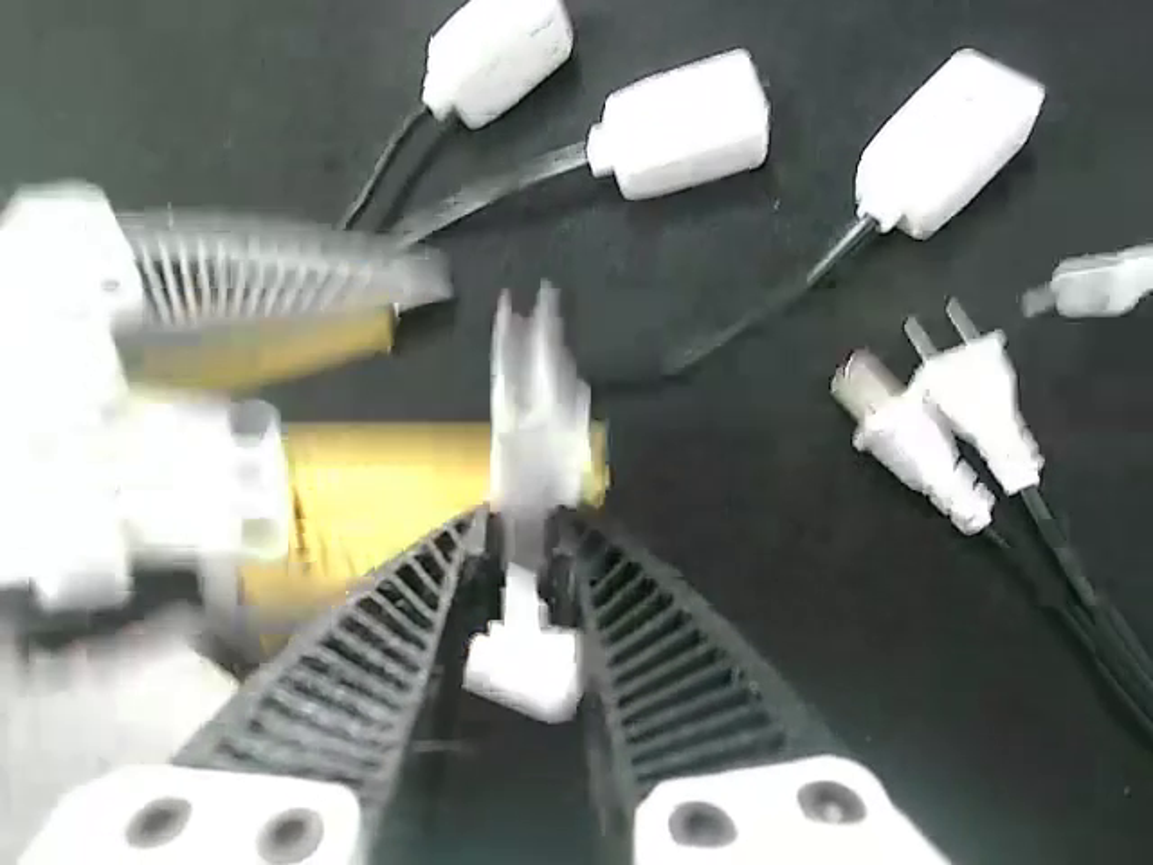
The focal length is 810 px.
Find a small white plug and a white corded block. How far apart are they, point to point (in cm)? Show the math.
Small white plug: at (903, 433), depth ≈ 21.3 cm
White corded block: at (498, 45), depth ≈ 25.4 cm
Offset in the image plane ≈ 16.4 cm
Depth offset = 25.4 - 21.3 = 4.1 cm
Total distance = sqrt(offset in the image plane^2 + depth offset^2) = sqrt(16.4^2 + 4.1^2) = 16.9 cm
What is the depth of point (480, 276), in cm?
26.8
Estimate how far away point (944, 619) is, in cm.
20.6
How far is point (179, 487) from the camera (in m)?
0.101
